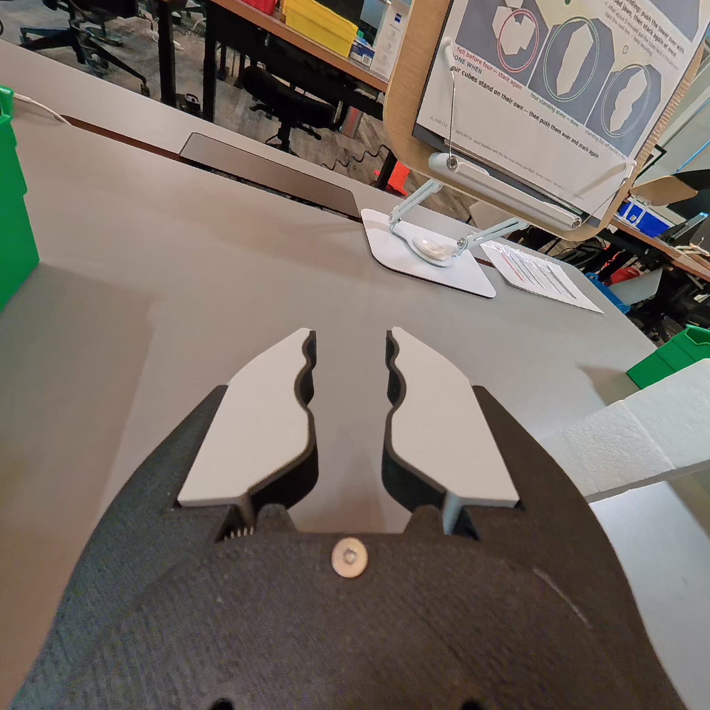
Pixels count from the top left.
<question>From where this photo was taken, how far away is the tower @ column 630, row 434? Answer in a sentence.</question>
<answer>I'd say 20.2 cm.</answer>
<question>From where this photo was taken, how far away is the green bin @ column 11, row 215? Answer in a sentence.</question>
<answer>I'd say 17.2 cm.</answer>
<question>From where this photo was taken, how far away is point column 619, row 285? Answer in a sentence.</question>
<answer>I'd say 281.9 cm.</answer>
